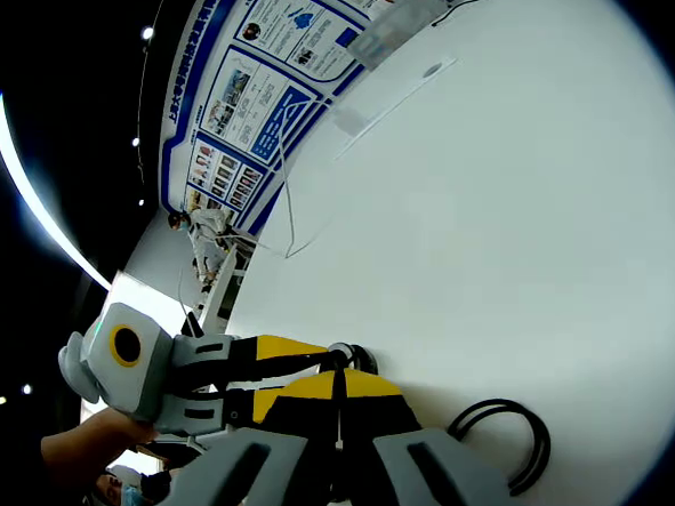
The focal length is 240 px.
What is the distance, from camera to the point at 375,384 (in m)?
0.090

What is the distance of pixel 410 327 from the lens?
0.424 ft

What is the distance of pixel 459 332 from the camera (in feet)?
0.333

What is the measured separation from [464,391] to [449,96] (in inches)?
10.79

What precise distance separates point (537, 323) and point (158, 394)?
0.718 ft

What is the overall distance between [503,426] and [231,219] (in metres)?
4.139

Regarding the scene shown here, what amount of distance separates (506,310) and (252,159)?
9.757ft

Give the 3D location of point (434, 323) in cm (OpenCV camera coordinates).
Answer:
(5.1, 3.7, 11.7)

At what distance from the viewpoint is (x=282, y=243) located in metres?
0.479

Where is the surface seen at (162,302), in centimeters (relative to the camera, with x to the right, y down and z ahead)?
(-296.7, 81.4, 325.6)

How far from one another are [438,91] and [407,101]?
2.96 inches

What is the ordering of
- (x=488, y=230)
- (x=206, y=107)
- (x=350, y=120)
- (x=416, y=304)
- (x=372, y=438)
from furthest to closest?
(x=206, y=107), (x=350, y=120), (x=416, y=304), (x=488, y=230), (x=372, y=438)

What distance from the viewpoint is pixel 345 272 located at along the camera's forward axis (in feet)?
0.720

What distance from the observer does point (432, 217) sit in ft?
0.511

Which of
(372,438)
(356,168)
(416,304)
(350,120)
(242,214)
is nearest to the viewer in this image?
(372,438)

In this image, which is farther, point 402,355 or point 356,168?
point 356,168

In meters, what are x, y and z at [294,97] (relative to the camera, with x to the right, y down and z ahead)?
(-0.407, -1.452, 1.895)

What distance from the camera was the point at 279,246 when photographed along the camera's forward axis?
19.26 inches

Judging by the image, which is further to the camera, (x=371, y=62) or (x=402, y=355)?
(x=371, y=62)

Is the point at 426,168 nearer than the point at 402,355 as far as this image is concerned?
No

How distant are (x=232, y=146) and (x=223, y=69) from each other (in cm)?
100.2

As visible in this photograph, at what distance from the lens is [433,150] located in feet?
0.622

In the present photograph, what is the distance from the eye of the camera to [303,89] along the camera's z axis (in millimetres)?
1817
